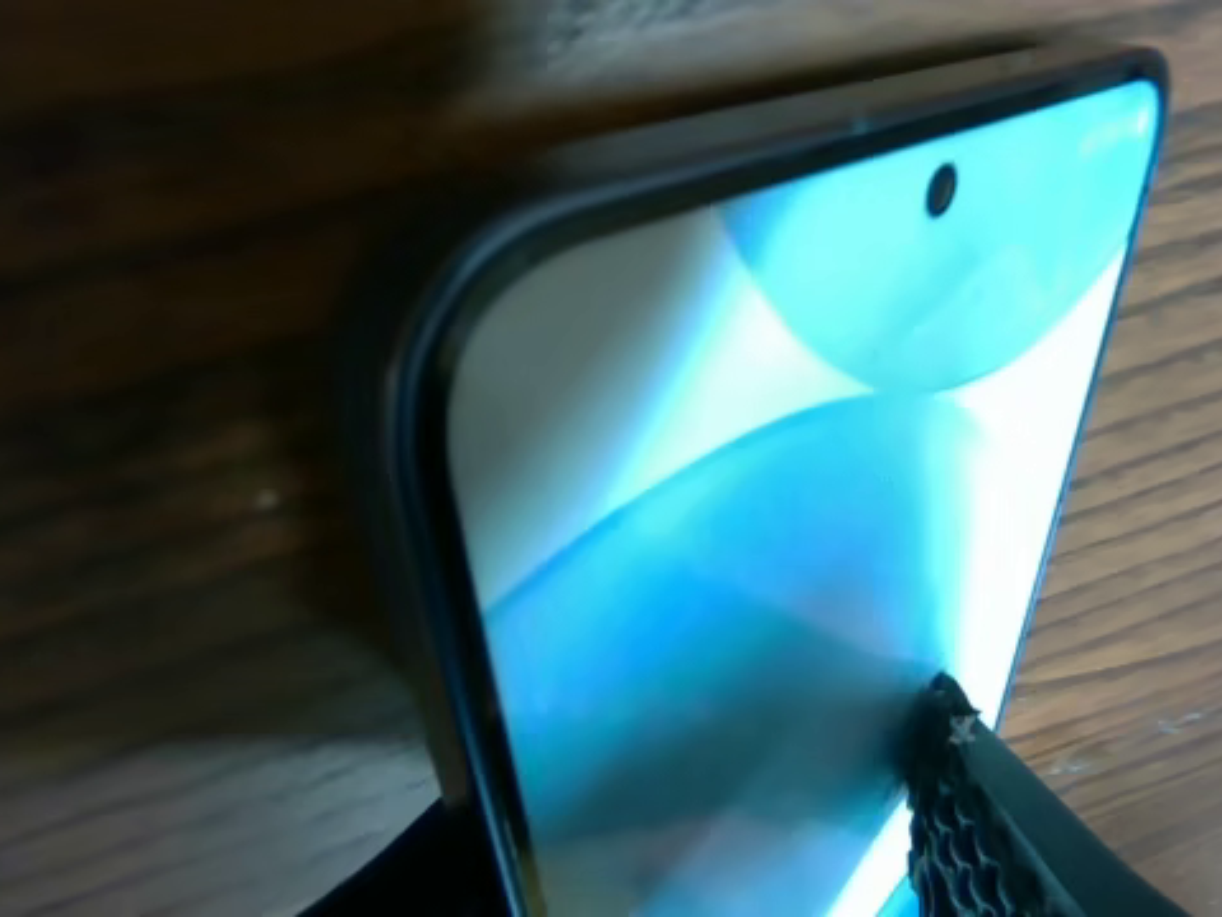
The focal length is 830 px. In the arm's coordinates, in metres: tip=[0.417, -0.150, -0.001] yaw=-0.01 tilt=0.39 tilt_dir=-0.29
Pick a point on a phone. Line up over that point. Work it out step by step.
Phone: pixel (737, 365)
Going straight down, the gripper lands at: (704, 753)
Offset right in the image ≈ -0.001 m
Offset up in the image ≈ 0.053 m
Image right, in the arm's axes = (cos(yaw), sin(yaw)) = (cos(-0.01), sin(-0.01)) = (1.000, -0.010)
Image up, in the arm's axes = (-sin(yaw), cos(yaw)) = (0.010, 1.000)
Move = offset right × image right + offset up × image up = -0.001 × (1.000, -0.010) + 0.053 × (0.010, 1.000) = (0.000, 0.053) m
Goal = tip + move = (0.417, -0.150) + (0.000, 0.053) = (0.417, -0.097) m
Distance to move = √(0.000² + 0.053²) = 0.053 m
Lined up before the move (within 0.02 m)? 0.053 ≥ 0.02, so no
